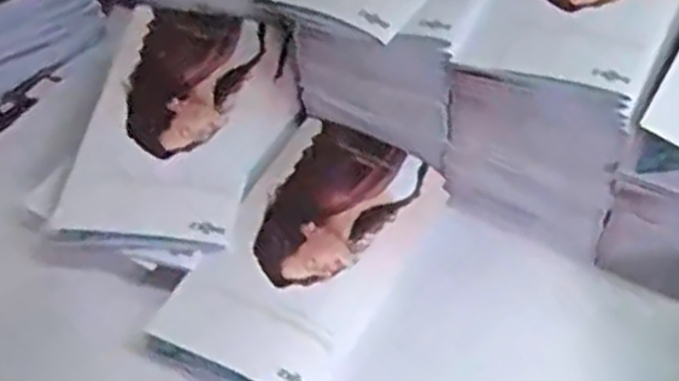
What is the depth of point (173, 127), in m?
0.515
